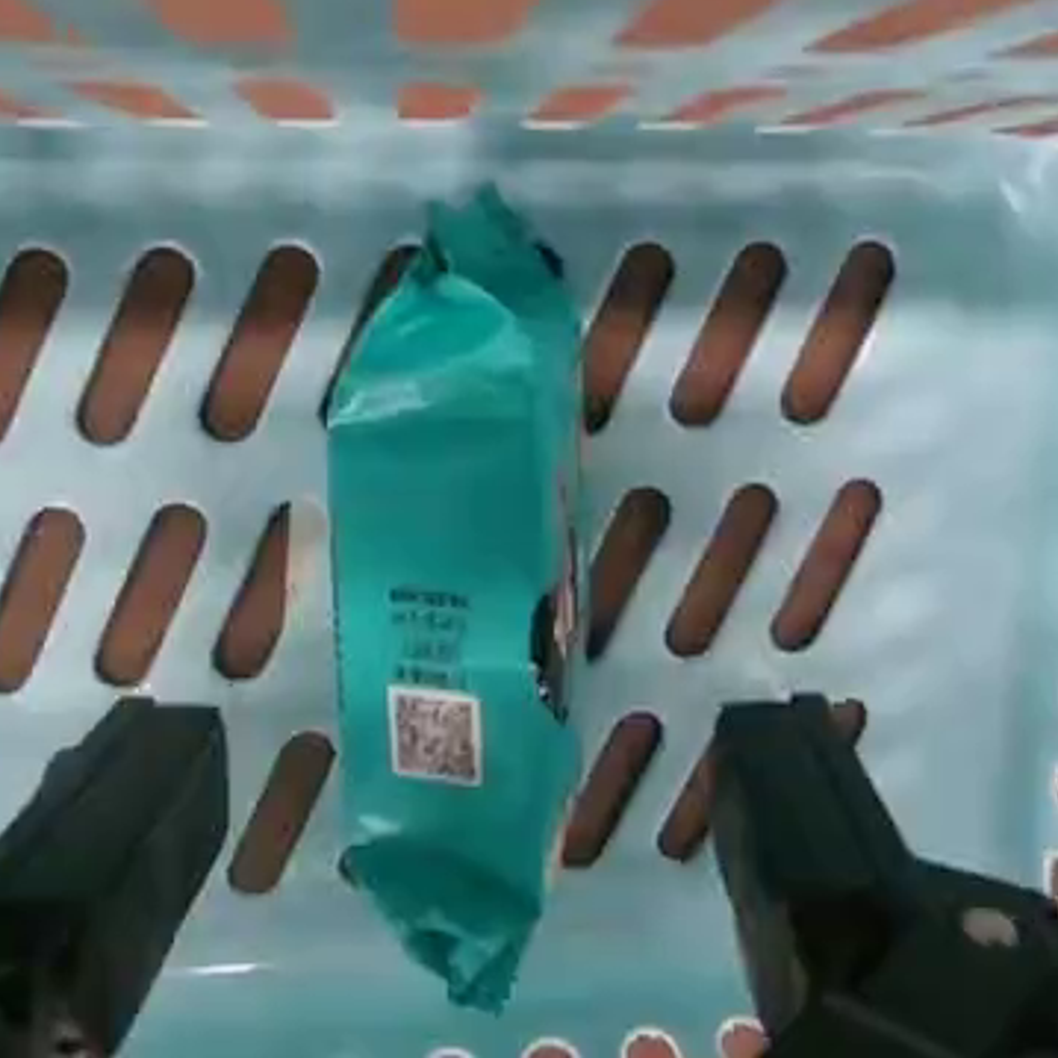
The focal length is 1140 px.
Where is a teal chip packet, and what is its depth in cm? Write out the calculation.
Location: (458, 623)
Edges: (447, 205), (464, 1004)
Apparent size = sqrt((464 - 447)^2 + (1004 - 205)^2) = 799 px
Real size: about 12.5 cm
Distance from the camera = focal length * real size / apparent size = 1140 * 12.5 / 799 = 17.8 cm
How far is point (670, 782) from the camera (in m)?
0.234
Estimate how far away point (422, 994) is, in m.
0.226
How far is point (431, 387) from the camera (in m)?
0.168
